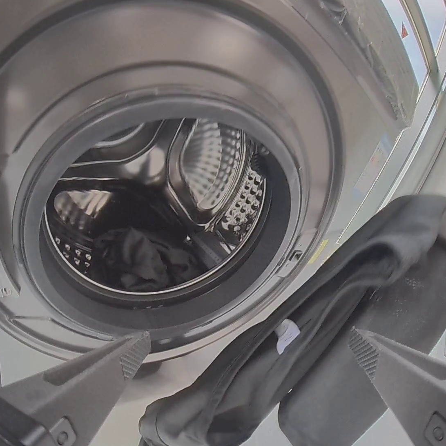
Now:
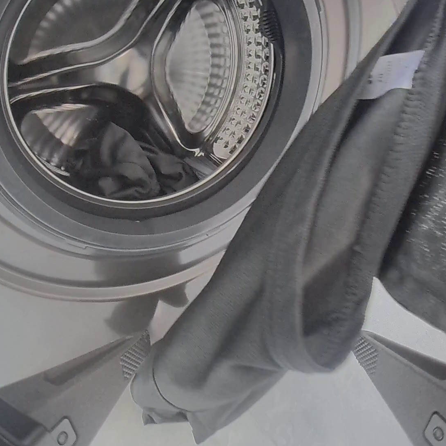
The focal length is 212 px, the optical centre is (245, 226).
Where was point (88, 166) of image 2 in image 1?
[111, 257]
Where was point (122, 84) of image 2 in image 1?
[142, 172]
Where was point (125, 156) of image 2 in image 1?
[142, 259]
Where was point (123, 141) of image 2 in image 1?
[141, 245]
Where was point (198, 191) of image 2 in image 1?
[202, 284]
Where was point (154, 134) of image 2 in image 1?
[168, 212]
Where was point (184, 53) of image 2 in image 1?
[196, 145]
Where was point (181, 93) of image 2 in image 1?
[193, 176]
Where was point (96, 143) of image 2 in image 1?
[119, 241]
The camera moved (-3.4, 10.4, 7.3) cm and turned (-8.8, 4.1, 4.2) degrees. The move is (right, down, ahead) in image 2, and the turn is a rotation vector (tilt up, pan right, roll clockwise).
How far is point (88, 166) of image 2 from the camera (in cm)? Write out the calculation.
Match in image 1: (111, 257)
Lens distortion: too large to triangulate
Estimated depth ≈ 23.1 cm
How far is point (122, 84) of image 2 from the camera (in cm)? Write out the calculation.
Match in image 1: (142, 172)
Lens distortion: too large to triangulate
Estimated depth ≈ 31.1 cm
